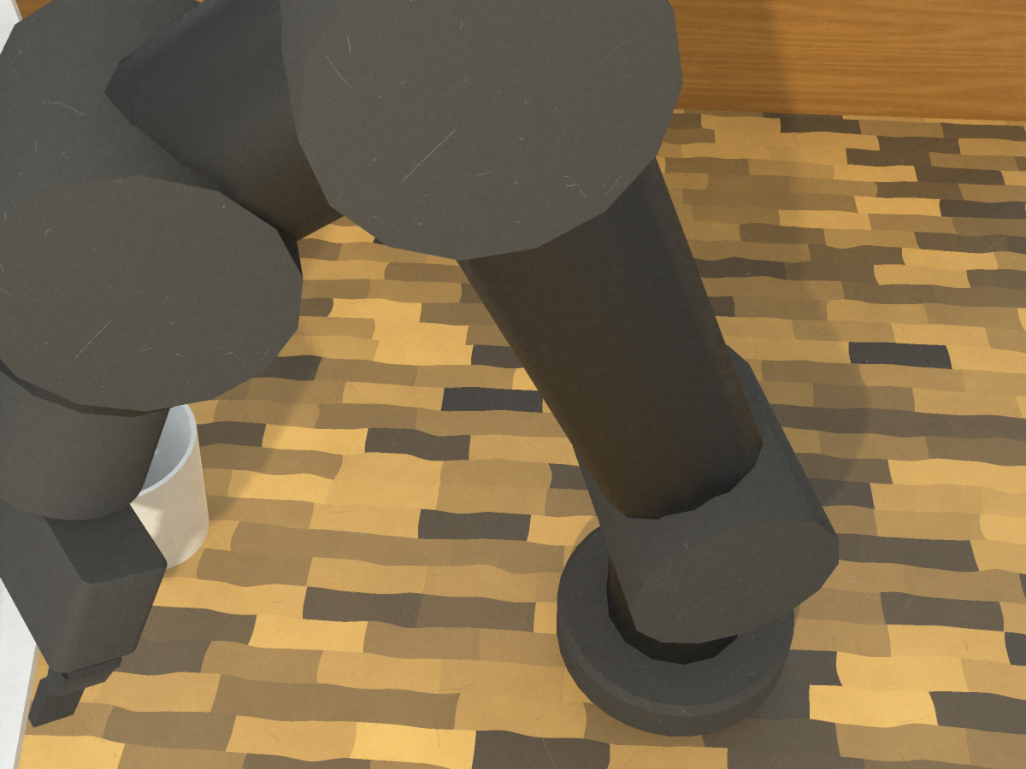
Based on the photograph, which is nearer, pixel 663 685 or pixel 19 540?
pixel 19 540

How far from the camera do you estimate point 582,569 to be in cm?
66.3

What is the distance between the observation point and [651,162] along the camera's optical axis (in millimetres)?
378

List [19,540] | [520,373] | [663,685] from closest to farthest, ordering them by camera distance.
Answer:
[19,540], [663,685], [520,373]

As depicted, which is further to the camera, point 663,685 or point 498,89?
point 663,685

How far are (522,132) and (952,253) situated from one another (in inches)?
26.75

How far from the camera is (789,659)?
66.1cm

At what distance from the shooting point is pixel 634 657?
2.050 feet

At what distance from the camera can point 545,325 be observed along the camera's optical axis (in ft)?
1.299

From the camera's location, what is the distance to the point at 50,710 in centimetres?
48.9

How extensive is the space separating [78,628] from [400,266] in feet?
1.629

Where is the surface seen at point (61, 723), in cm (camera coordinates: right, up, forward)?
(-26.0, -19.5, 64.2)

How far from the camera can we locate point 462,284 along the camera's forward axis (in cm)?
87.4

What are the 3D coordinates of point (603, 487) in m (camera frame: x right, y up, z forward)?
(0.042, -0.048, 0.518)

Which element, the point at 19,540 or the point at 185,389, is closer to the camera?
the point at 185,389

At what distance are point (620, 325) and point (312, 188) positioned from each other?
0.121 m

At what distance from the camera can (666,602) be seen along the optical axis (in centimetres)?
52.6

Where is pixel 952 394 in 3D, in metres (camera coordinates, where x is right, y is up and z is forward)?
(0.311, -0.007, 0.792)

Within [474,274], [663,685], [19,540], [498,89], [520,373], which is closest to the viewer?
[498,89]

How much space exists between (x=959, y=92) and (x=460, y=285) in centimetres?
48.2

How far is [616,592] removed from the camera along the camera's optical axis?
612mm

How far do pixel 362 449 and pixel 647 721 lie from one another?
0.272m

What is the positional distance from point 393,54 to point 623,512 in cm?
29.4
